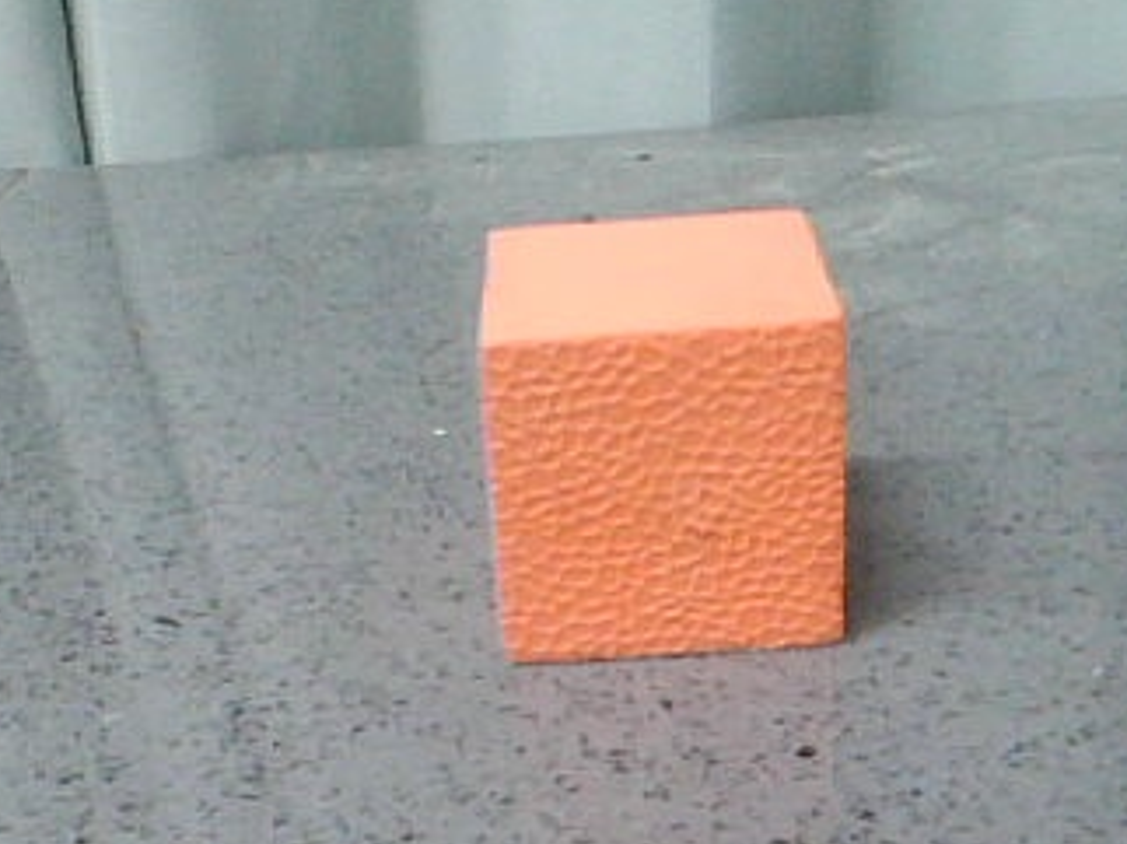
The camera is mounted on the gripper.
The true width of the orange cube is 5.9 cm.
The camera sees the orange cube at a depth of 28.0 cm.
